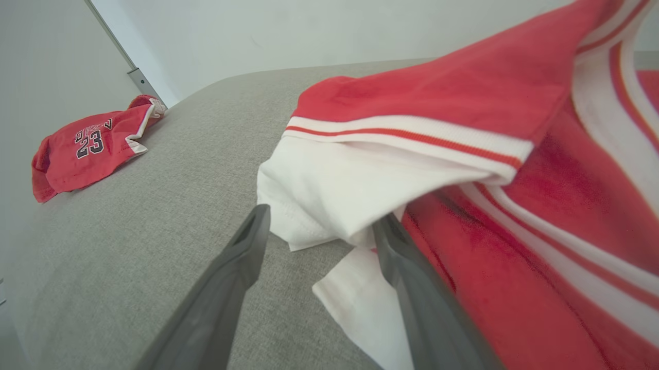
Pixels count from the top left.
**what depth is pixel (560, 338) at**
Roughly 7.9 centimeters.

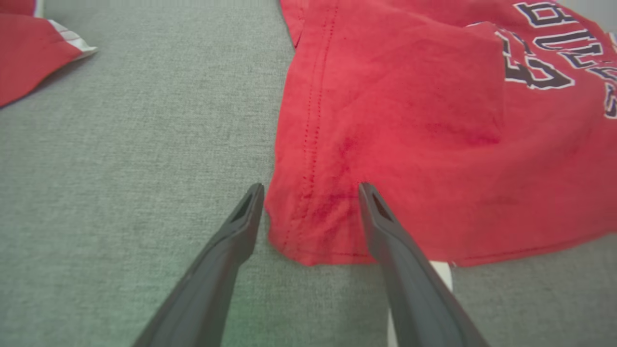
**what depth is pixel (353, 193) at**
Roughly 11.5 centimeters.

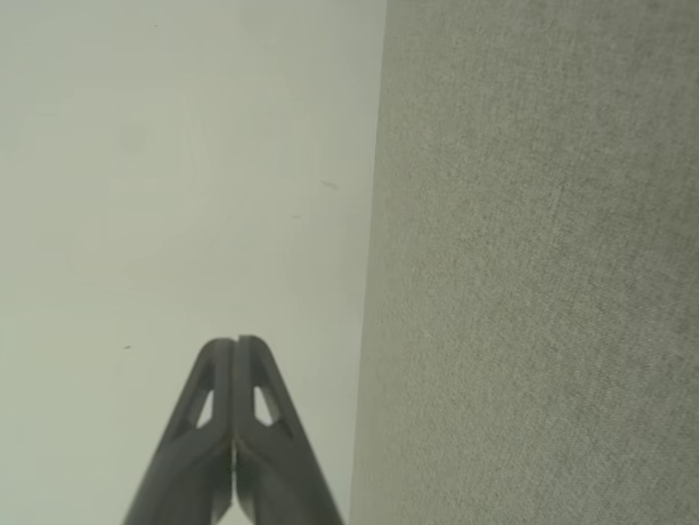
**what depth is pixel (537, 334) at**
Roughly 21.6 centimeters.

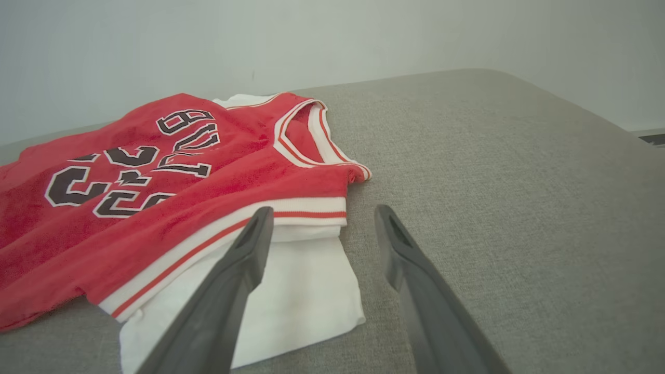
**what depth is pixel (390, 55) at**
Roughly 57.9 centimeters.

